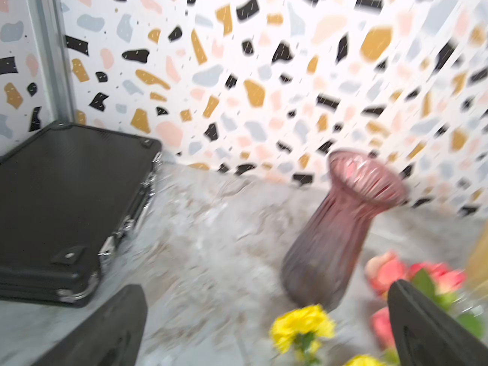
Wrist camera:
**Which side of the fingers is the purple vase on, and how far over?
[a] 0.08 m to the right
[b] 0.08 m to the left**
[a]

**How far ahead of the fingertips, along the gripper's axis, is the purple vase?
[a] 0.29 m
[b] 0.18 m**
[b]

**Report the distance the black case at (21, 236) lies ahead of the fingertips along the gripper's heading.
[a] 0.15 m
[b] 0.10 m**
[a]

**is the black case at (21, 236) more right than the gripper fingers
[a] Yes
[b] No**
[b]

